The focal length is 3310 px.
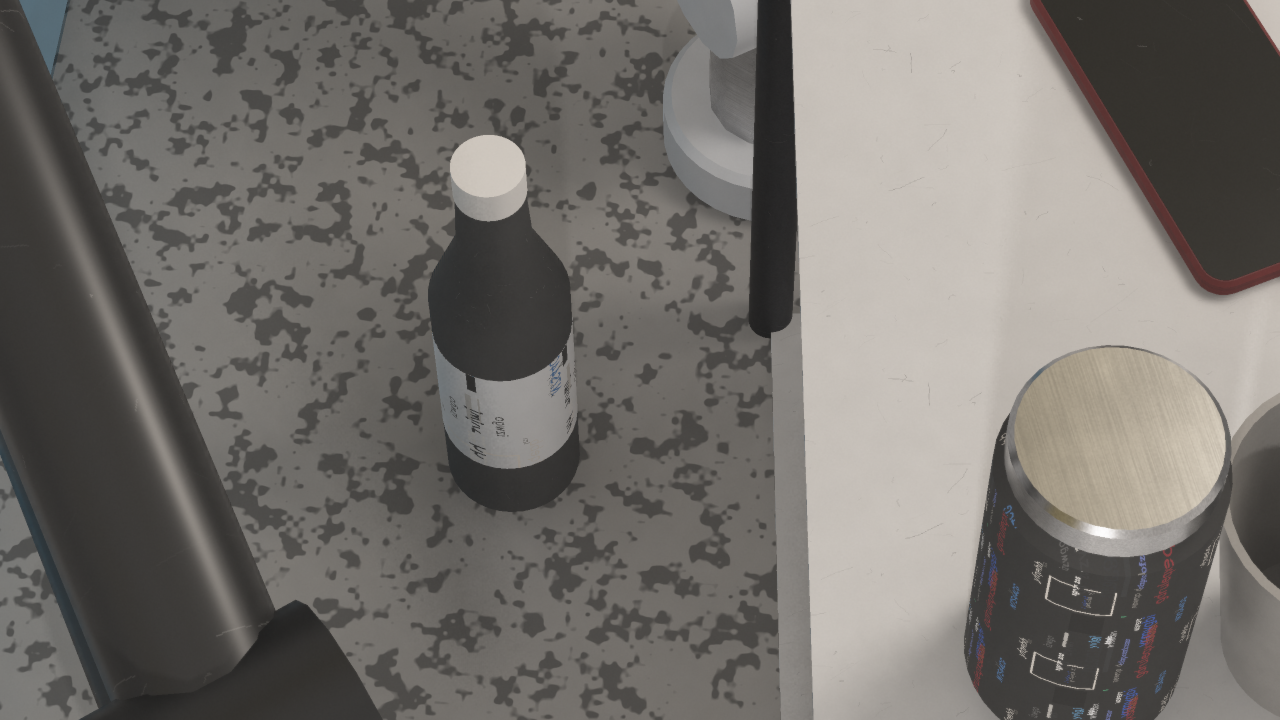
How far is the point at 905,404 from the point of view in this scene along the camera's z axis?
3.784 feet

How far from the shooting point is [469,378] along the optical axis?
4.589 feet

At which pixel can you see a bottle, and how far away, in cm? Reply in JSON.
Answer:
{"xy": [503, 339], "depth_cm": 137.1}

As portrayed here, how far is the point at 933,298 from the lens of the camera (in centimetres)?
117.6

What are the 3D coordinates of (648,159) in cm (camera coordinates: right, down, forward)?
(0.4, -9.6, 159.2)

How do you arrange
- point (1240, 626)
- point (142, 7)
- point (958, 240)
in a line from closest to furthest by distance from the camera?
1. point (1240, 626)
2. point (958, 240)
3. point (142, 7)

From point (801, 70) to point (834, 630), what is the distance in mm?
231

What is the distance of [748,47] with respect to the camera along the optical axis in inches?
57.24

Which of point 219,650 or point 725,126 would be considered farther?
point 725,126

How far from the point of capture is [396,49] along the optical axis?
162.8 centimetres

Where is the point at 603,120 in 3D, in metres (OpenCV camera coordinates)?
(-0.018, -0.116, 1.604)

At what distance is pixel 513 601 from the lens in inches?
57.86

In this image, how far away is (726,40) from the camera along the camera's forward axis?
145.3cm

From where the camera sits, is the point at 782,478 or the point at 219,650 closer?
the point at 219,650

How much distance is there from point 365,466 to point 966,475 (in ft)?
1.435

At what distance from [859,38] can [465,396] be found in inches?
10.76

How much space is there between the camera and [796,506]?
1.487m

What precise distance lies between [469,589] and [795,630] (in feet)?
0.480
